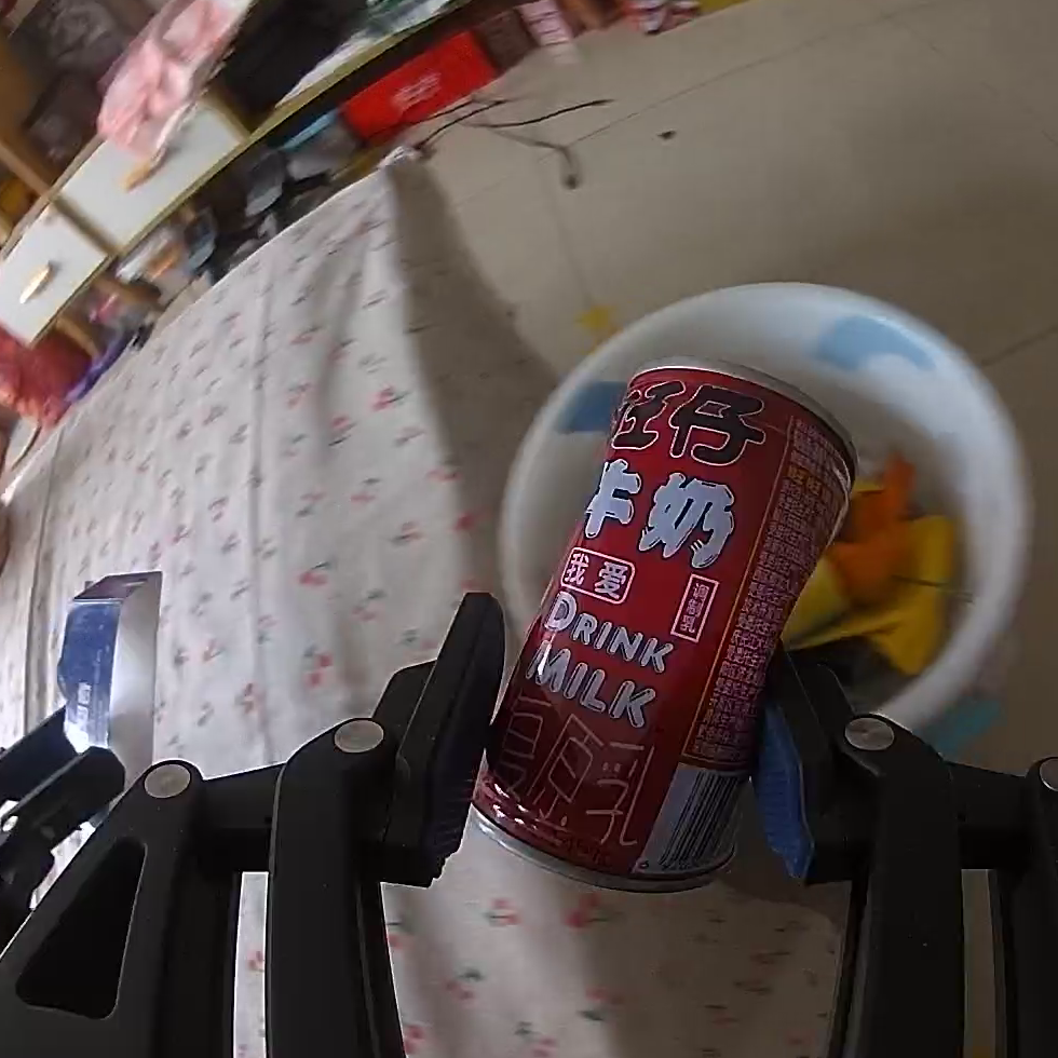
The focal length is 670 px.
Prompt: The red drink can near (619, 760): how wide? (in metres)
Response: 0.035 metres

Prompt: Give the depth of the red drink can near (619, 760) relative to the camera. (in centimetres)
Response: 8.3 centimetres

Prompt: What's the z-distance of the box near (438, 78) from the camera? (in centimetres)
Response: 106.0 centimetres

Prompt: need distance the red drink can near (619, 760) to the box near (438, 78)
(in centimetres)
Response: 124.9 centimetres

